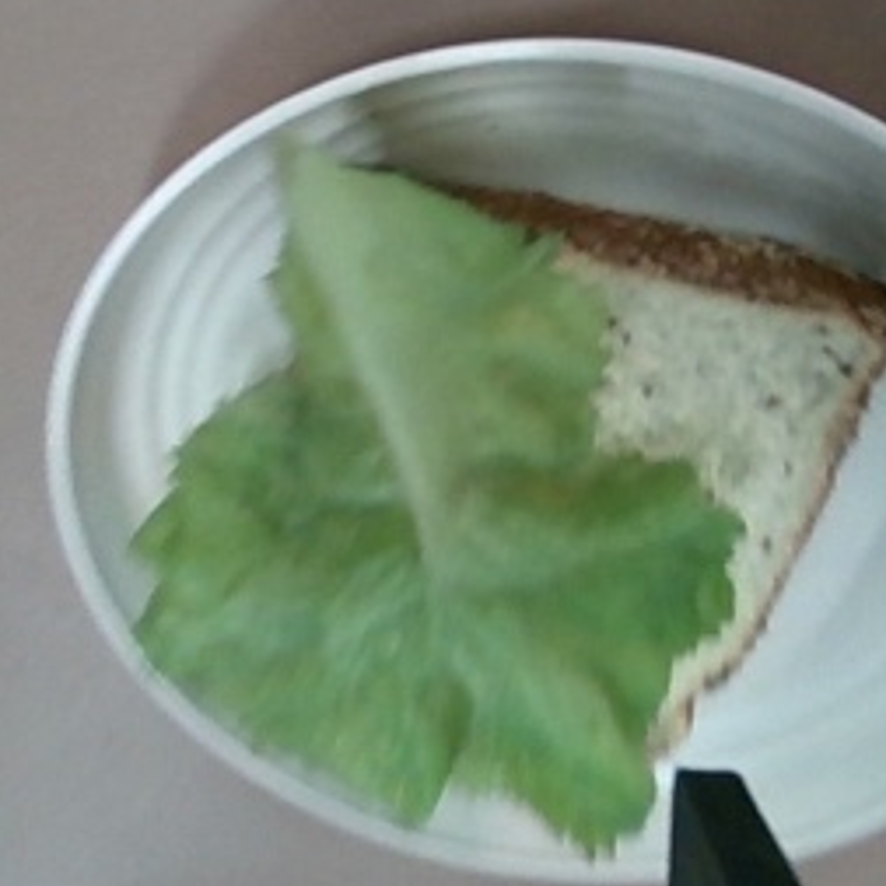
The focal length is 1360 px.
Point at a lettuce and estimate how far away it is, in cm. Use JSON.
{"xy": [414, 586], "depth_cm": 25.8}
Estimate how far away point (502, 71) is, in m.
0.219
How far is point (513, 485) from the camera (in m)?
0.242
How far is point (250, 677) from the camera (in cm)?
28.3
